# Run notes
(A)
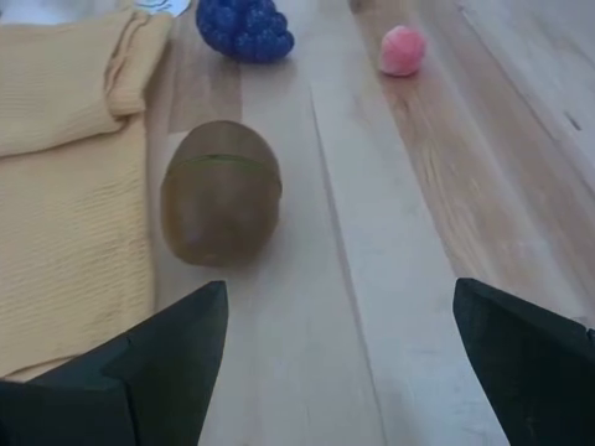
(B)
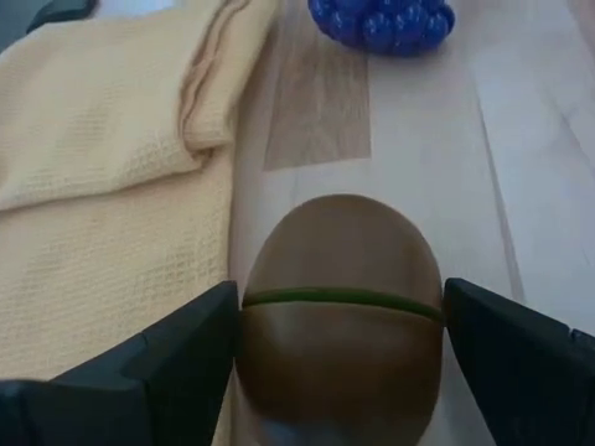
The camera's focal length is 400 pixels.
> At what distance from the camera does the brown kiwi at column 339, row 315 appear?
80 millimetres
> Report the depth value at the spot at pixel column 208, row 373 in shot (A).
91 millimetres
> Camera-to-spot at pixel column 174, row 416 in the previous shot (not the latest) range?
74 millimetres
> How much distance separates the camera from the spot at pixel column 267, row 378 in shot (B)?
83 millimetres
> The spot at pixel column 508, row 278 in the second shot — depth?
120 millimetres
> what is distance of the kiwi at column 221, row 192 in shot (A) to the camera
156 millimetres
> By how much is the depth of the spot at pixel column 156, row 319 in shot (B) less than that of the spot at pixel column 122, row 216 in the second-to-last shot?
58 millimetres
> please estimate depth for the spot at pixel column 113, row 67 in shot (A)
241 millimetres
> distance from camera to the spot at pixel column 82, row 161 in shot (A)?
224 millimetres
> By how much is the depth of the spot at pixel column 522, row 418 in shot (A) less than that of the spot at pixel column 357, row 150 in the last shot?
85 millimetres
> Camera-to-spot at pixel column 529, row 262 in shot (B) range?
120 millimetres
